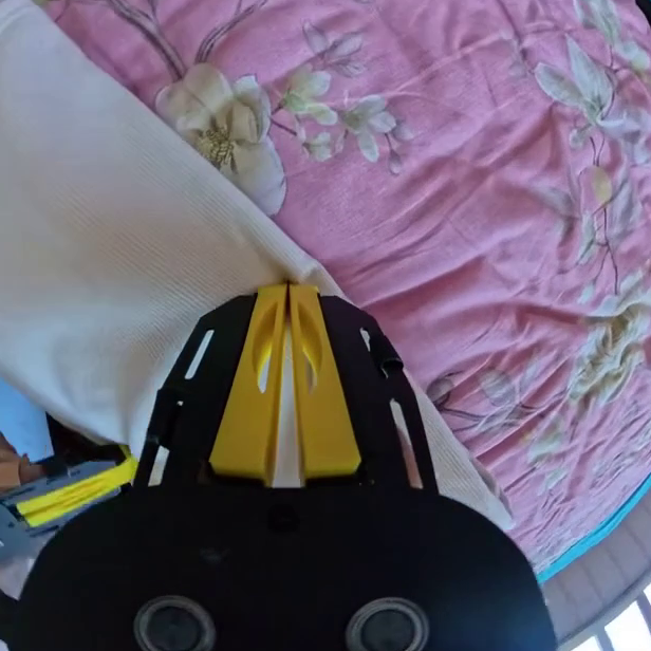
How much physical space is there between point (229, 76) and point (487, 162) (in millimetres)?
178

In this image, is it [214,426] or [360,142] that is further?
[360,142]

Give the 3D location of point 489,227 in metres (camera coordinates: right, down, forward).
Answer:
(0.119, -0.065, 0.186)

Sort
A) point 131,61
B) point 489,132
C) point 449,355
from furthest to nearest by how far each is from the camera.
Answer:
point 449,355 → point 489,132 → point 131,61

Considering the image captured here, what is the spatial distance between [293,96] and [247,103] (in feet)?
0.088

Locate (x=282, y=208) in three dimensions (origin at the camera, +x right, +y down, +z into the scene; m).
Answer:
(-0.024, -0.068, 0.161)

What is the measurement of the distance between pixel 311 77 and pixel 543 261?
8.71 inches

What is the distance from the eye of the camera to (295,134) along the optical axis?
0.474 ft

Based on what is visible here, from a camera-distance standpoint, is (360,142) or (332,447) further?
(360,142)

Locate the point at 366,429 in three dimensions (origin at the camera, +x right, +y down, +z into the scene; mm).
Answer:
(10, 25, 71)

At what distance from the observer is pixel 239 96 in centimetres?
13.1

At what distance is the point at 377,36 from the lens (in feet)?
0.413

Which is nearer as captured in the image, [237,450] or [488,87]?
[237,450]

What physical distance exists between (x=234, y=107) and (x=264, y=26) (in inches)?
2.26

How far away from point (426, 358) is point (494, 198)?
0.126 meters

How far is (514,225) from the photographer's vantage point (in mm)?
188

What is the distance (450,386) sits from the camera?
0.775 ft

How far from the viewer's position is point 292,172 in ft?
0.503

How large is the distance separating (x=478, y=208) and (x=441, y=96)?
0.079 metres

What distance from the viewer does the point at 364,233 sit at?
174 mm

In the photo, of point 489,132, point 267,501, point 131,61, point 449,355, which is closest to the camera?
point 267,501

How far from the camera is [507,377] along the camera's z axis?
0.241 metres

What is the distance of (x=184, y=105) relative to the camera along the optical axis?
0.128 meters
